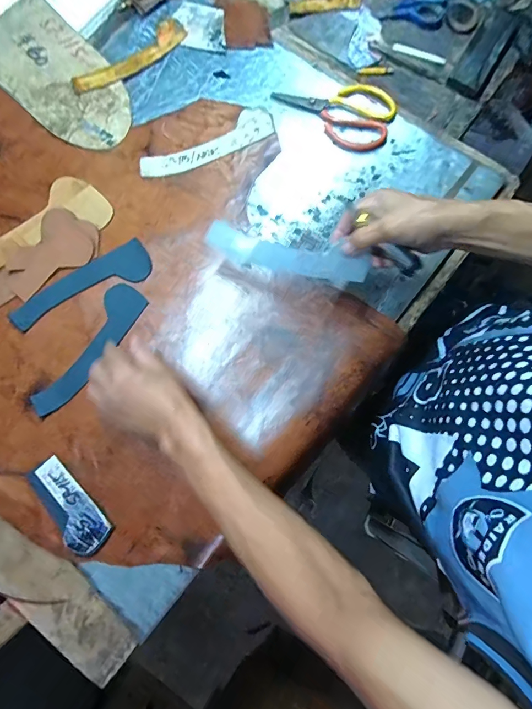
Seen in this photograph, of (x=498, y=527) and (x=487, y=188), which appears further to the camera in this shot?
(x=487, y=188)

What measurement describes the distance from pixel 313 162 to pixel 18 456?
1.895ft

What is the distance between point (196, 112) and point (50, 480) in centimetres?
56.8

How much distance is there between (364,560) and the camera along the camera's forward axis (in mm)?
1280

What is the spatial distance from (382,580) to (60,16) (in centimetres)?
159.2

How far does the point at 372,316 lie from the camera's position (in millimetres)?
513

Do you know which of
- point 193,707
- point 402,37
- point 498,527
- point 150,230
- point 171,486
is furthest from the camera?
point 193,707

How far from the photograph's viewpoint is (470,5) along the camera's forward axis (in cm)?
62.9

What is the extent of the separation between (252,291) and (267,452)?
21.8 centimetres

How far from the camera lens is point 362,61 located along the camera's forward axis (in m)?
0.610

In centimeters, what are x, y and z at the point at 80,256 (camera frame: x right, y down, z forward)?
(-26.3, -13.9, 54.1)

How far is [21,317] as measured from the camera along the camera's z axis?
1.719 ft

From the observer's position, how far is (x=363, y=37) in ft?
2.013

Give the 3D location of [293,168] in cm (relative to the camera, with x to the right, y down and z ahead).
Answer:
(4.0, -27.6, 56.5)

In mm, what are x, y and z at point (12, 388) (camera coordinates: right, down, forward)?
(-345, 47, 519)

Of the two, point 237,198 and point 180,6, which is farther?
point 180,6

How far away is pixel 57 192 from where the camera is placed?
545 millimetres

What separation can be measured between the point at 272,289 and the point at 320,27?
17.97 inches

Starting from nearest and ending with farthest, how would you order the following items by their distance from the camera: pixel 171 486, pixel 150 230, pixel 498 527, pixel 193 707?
pixel 498 527 → pixel 171 486 → pixel 150 230 → pixel 193 707

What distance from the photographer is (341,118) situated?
0.567 metres

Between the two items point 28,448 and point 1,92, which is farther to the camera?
point 1,92

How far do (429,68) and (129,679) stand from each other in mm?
1660

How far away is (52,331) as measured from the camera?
1.734 ft
